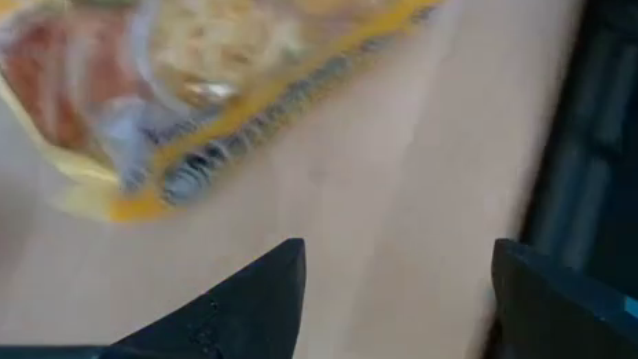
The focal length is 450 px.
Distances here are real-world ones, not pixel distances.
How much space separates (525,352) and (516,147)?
4.31 inches

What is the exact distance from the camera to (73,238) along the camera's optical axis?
0.15 metres

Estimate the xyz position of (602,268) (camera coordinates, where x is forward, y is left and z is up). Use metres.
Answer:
(0.178, -0.120, -0.038)

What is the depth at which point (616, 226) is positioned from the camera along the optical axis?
18.0 cm

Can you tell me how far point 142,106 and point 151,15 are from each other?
0.02m

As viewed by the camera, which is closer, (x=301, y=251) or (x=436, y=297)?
(x=301, y=251)

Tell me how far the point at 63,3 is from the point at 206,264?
87 mm

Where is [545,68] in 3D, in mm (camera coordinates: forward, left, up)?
(179, -95, 47)

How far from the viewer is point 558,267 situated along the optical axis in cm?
8.4

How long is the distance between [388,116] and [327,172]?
0.03 m

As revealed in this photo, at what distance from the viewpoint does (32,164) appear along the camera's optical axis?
148 mm

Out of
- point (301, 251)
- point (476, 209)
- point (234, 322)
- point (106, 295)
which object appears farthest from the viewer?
point (476, 209)

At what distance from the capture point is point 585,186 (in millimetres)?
176

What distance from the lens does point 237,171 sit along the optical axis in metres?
0.16

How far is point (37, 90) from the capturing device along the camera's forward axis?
4.65 inches

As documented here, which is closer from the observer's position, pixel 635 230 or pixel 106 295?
pixel 106 295

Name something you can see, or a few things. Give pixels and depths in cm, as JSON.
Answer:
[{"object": "packet", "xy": [228, 37], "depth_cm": 12.3}]

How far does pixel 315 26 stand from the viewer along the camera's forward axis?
13.2cm
